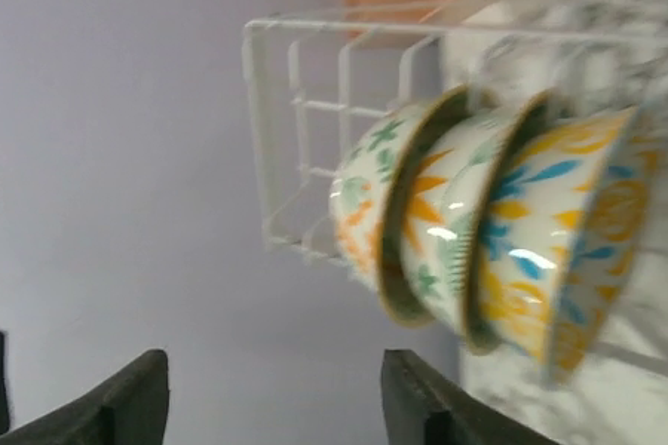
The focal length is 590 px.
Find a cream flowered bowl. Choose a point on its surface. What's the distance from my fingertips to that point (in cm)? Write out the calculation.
Where the fingertips would meet: at (275, 359), depth ≈ 14.9 cm
Cream flowered bowl: at (569, 203), depth ≈ 19.9 cm
Forward = object depth − fingertip depth = 19.9 − 14.9 = 5.0 cm
Right of the fingertips ≈ 9.8 cm
Down from the fingertips ≈ -4.7 cm
Total distance = √(forward² + right² + down²) = √(5.0² + 9.8² + (-4.7)²) = 12.0 cm
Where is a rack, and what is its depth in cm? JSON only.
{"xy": [318, 88], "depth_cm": 61.1}
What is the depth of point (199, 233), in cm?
62.8
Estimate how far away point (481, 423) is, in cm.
9.3
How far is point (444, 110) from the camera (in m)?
0.254
